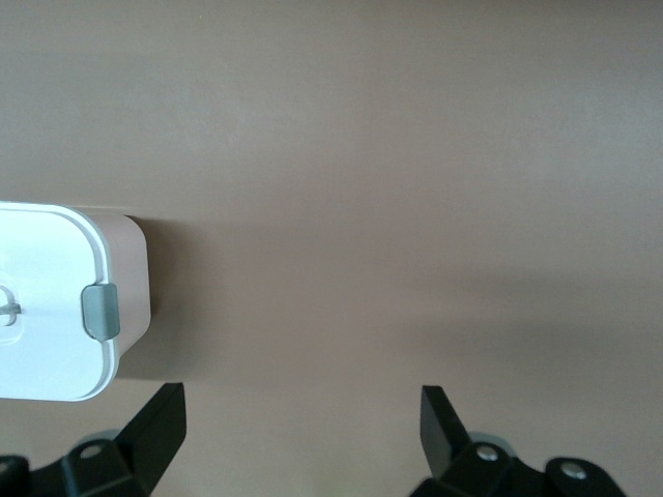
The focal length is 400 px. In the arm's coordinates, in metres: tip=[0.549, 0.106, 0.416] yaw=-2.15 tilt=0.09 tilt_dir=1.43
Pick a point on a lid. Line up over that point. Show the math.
Lid: at (58, 294)
Where the gripper would land: (346, 247)
Error right in the picture ~ -0.319 m
Error up in the picture ~ -0.029 m
Picture right, in the arm's axes = (cos(yaw), sin(yaw)) = (cos(-2.15), sin(-2.15)) = (-0.547, -0.837)
Picture up, in the arm's axes = (-sin(yaw), cos(yaw)) = (0.837, -0.547)
Move = error right * picture right + error up * picture up = -0.319 * (-0.547, -0.837) + (-0.029) * (0.837, -0.547) = (0.150, 0.283) m
Goal = tip + move = (0.549, 0.106) + (0.150, 0.283) = (0.699, 0.389) m
Distance to move = sqrt(0.150**2 + 0.283**2) = 0.320 m
Lined up before the move (within 0.02 m)? 0.320 >= 0.02, so no
